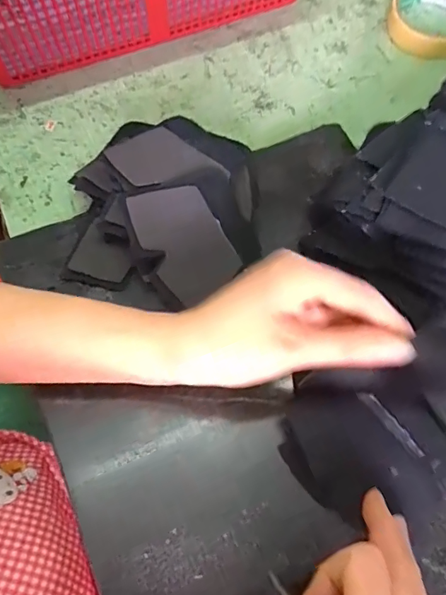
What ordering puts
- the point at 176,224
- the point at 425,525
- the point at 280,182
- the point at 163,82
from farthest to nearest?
the point at 163,82, the point at 280,182, the point at 176,224, the point at 425,525

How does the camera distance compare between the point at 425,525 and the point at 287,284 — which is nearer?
the point at 287,284

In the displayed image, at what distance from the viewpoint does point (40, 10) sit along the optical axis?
379mm

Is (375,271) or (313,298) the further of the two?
(375,271)

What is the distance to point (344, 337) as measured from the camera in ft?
0.738

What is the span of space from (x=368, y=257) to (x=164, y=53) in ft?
1.032

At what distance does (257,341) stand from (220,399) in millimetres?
84

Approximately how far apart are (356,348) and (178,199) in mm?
165

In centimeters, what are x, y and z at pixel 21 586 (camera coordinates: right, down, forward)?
(-13.9, 20.0, 30.2)

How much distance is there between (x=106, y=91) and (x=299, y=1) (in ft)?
0.749

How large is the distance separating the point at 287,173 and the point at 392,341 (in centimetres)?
19.3

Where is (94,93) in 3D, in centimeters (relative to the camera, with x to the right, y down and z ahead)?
(-11.9, -19.0, 43.9)

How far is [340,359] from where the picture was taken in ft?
0.738

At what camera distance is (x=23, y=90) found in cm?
44.2

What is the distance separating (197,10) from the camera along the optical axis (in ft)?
1.460

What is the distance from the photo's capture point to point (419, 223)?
27.4cm

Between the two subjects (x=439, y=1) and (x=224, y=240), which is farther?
(x=439, y=1)

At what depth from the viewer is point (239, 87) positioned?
0.444m

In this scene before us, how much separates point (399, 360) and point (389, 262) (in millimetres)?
90

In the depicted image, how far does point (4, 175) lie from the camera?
40.2cm

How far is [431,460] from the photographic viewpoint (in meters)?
0.263

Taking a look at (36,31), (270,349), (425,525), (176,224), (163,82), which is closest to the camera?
(270,349)

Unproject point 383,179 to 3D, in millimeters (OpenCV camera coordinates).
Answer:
(104, -75, 287)
